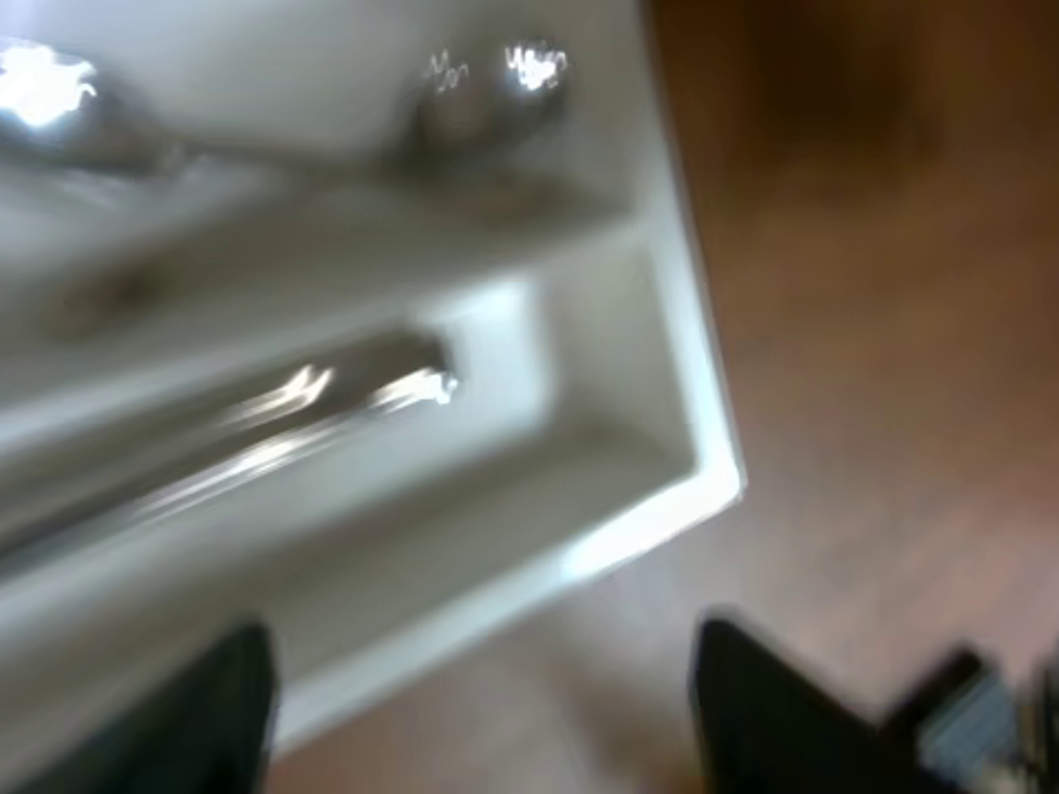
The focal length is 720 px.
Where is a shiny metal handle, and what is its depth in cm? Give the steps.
Pixel: (157, 464)
Edge pixels: (93, 435), (123, 523)
Size in the image = sqrt((123 - 93)^2 + (523 - 435)^2) = 93 px
Actual size ≈ 3.0 cm
Depth = focal length * actual size / size in the image = 720 * 3.0 / 93 = 23.2 cm
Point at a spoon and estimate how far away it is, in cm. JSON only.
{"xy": [18, 98], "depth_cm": 19.3}
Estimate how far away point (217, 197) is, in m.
0.233
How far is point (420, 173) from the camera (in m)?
0.260
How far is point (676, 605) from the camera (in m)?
0.346
